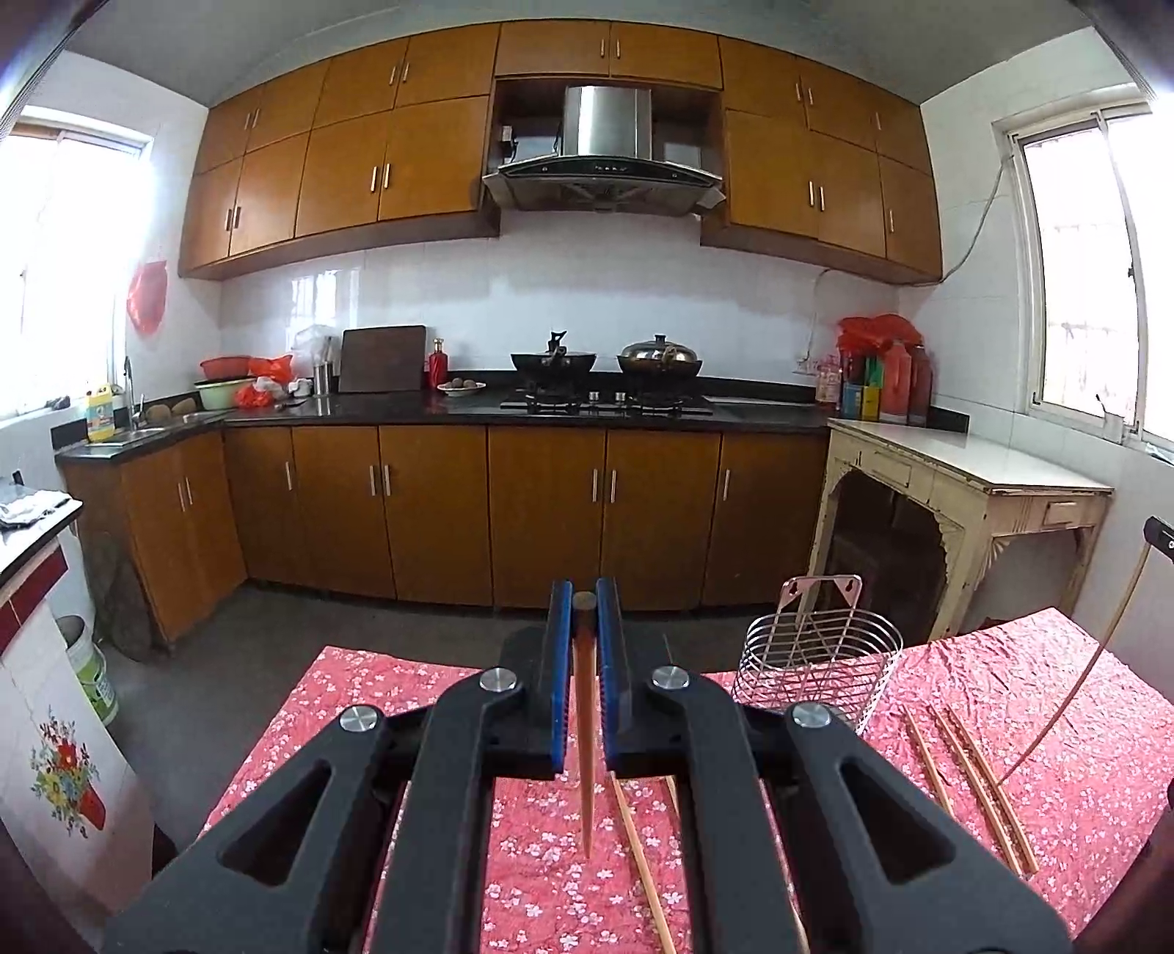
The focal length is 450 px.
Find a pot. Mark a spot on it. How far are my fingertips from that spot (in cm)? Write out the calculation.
Where the fingertips would meet: at (585, 595), depth ≈ 13.1 cm
Pot: at (658, 359), depth ≈ 154.4 cm
Ahead = object depth - fingertip depth = 154.4 - 13.1 = 141.3 cm
Right of the fingertips ≈ 25.4 cm
Down from the fingertips ≈ -44.9 cm
Straight-line distance = sqrt(ahead^2 + right^2 + down^2) = sqrt(141.3^2 + 25.4^2 + (-44.9)^2) = 150.4 cm
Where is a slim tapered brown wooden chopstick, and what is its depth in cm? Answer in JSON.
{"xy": [919, 740], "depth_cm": 31.5}
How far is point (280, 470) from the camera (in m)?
1.423
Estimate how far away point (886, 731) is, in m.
0.343
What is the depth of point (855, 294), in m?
1.831
